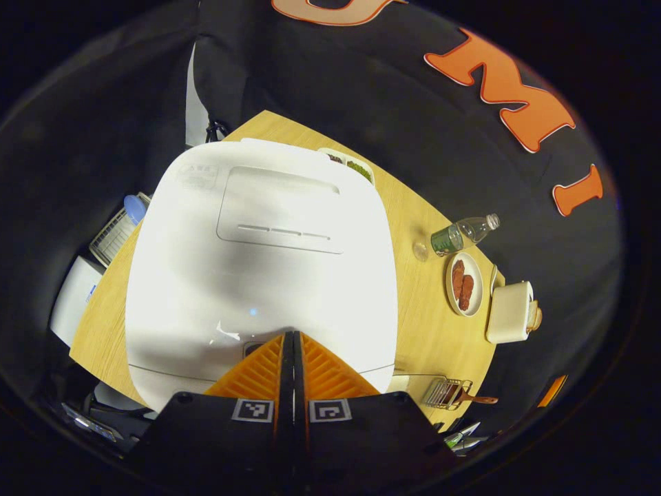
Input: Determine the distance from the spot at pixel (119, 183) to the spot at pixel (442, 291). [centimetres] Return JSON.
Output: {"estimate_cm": 121.6}
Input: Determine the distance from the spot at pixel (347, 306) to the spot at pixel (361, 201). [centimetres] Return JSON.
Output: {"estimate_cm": 11.8}
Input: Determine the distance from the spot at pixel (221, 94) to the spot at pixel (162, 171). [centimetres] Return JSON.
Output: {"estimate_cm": 62.4}
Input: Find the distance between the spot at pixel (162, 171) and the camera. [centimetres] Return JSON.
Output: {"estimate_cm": 86.4}
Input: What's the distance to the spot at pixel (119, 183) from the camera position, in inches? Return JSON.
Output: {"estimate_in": 21.6}
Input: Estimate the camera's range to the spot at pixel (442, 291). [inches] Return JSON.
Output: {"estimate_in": 20.2}
